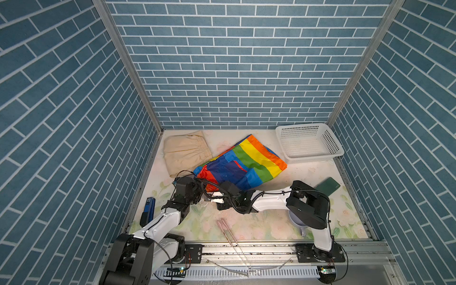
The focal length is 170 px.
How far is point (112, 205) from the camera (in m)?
0.790
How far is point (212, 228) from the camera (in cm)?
82.5
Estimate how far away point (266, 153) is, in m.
1.089
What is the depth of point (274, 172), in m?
0.994
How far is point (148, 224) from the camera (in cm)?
51.0
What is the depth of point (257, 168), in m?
0.988
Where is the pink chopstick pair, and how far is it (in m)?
(226, 227), 0.798 m
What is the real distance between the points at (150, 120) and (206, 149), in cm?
45.0
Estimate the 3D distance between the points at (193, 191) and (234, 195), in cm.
20.4
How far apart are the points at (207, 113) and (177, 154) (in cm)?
34.0
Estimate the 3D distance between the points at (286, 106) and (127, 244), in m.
1.043
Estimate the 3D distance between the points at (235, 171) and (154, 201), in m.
0.454
